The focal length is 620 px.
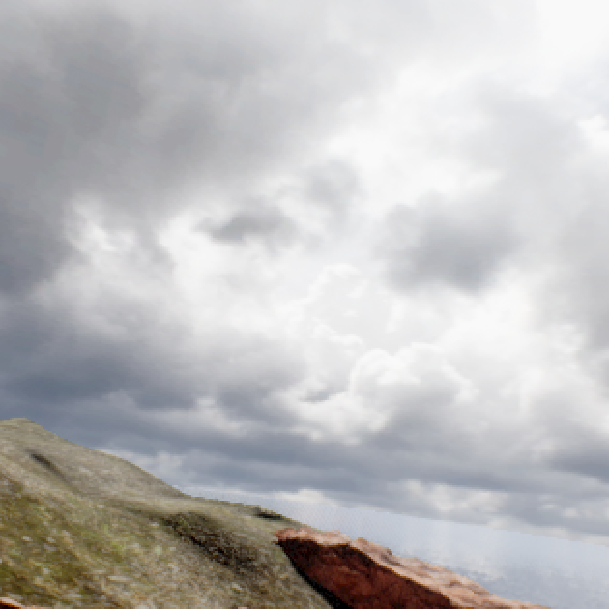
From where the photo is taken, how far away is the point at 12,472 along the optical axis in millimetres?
73715

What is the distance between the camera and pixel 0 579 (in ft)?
162

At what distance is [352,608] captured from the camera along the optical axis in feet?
255

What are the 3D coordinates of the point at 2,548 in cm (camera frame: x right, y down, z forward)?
(-2862, 2316, 5452)

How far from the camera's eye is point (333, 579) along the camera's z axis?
79486mm

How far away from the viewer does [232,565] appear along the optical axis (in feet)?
237

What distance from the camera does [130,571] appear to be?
6138 centimetres

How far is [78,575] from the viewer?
182ft

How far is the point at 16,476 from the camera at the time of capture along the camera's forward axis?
72.8m

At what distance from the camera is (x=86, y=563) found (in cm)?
5858
